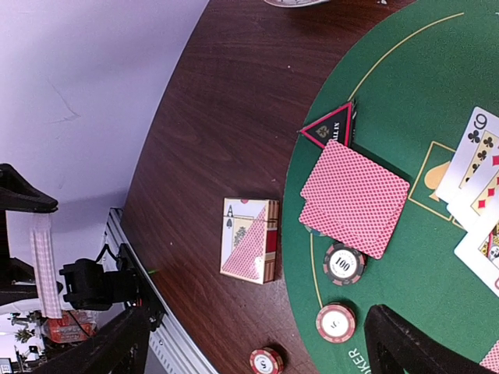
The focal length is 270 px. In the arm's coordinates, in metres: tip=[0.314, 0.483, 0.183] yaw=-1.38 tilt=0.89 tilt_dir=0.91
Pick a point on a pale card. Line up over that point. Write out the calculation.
Pale card: pixel (480, 134)
Where the gripper would land: (371, 272)
Error right in the image ≈ 0.114 m
Error up in the image ≈ 0.105 m
Image right, in the arm's axes = (cos(yaw), sin(yaw)) = (cos(-1.38), sin(-1.38)) = (0.190, -0.982)
Image up, in the arm's axes = (-sin(yaw), cos(yaw)) = (0.982, 0.190)
Move = error right × image right + error up × image up = 0.114 × (0.190, -0.982) + 0.105 × (0.982, 0.190) = (0.125, -0.092) m
New position = tip + move = (0.314, 0.483) + (0.125, -0.092) = (0.439, 0.391) m
Length of the move = √(0.125² + (-0.092)²) = 0.155 m
Lined up before the move (within 0.02 m)? 0.155 ≥ 0.02, so no
